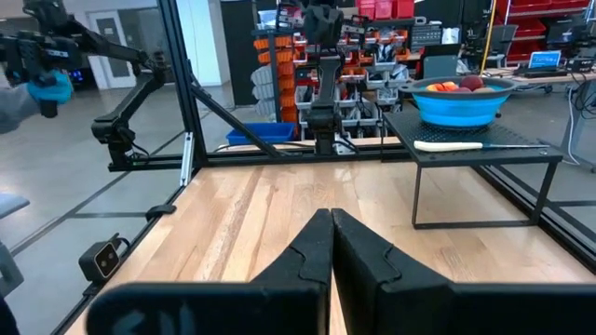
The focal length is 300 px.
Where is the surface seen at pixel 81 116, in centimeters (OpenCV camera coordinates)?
(-376.9, -90.6, 513.2)

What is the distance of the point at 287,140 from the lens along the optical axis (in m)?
2.376

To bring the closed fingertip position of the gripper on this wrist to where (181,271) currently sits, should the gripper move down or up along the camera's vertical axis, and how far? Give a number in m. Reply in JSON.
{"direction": "down", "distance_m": 0.146}

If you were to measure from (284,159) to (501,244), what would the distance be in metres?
0.540

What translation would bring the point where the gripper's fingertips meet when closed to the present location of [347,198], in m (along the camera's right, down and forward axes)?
(0.095, 0.046, 0.546)

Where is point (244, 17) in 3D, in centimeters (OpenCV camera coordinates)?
(-80.1, -221.9, 435.3)

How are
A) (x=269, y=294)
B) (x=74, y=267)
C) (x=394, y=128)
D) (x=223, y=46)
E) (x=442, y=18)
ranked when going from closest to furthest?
(x=269, y=294)
(x=394, y=128)
(x=74, y=267)
(x=442, y=18)
(x=223, y=46)

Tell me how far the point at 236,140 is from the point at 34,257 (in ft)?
4.929

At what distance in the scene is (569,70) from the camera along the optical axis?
2.239 meters

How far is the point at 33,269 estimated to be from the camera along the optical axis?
5.694 feet

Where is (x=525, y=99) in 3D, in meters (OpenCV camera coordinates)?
(3.298, -1.021, 4.319)

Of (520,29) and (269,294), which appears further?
(520,29)

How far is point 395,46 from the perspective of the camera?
2.252 m

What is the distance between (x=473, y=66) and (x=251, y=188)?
2.655 meters

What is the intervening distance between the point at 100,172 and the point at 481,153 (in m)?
3.434

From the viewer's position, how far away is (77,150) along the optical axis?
3681 millimetres

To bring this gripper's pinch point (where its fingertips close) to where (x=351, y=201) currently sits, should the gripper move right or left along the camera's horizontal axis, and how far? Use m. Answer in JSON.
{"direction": "right", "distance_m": 0.101}

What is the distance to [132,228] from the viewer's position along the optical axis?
2.056m

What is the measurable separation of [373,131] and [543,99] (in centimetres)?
347.4

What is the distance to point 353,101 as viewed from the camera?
2.349 meters

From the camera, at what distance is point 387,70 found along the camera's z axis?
2.243 meters

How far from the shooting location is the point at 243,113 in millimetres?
4061

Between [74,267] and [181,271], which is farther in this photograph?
[74,267]

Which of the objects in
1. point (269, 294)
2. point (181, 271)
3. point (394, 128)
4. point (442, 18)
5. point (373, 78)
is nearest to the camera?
point (269, 294)

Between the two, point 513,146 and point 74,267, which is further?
point 74,267

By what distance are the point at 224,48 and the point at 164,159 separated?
178.52 inches

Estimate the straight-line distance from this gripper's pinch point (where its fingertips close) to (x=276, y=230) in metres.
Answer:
0.470
